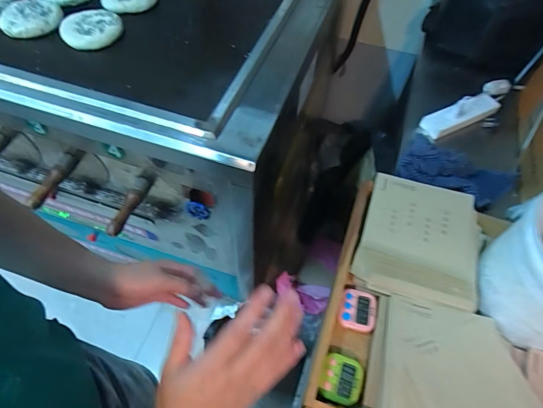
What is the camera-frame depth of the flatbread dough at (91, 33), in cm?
78.5
